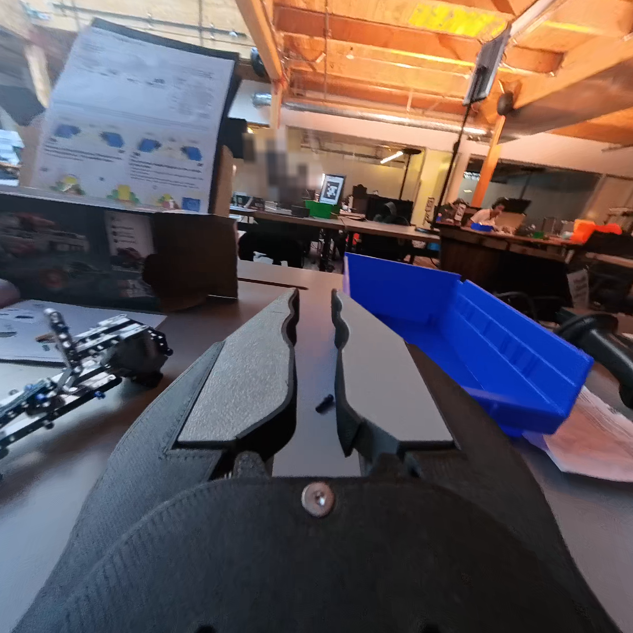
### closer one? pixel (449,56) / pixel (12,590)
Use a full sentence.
Of pixel (449,56) and pixel (12,590), the camera is closer to pixel (12,590).

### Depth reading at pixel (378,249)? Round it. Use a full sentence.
From the lens, pixel (378,249) is about 226 cm away.

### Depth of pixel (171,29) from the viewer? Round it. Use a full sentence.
The estimated depth of pixel (171,29) from the camera is 451 cm.

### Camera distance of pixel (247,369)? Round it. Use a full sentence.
From the viewpoint of this photo, pixel (247,369) is 8 cm away.

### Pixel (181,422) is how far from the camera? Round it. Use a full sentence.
The z-distance from the camera to pixel (181,422) is 7 cm.

